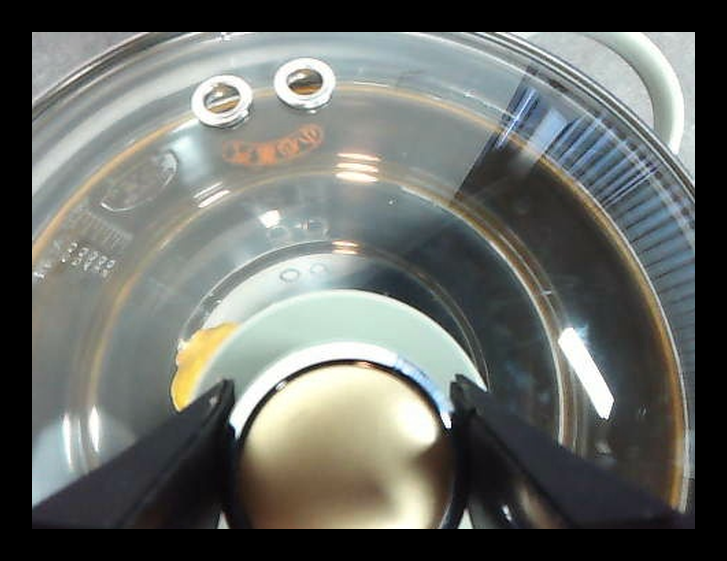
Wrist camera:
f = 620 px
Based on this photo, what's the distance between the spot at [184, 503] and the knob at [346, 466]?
1.1 in.
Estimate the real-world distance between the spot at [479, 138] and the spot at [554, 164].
1.0 in.
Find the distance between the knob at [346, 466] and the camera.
4.2 in.
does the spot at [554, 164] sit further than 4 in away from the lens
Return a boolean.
True
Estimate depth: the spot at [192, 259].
9.0 in.
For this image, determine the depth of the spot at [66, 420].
8.2 in.
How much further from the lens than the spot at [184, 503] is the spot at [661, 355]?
3.8 in.
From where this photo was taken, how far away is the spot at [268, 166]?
8.3 in.
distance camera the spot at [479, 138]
8.1 in.
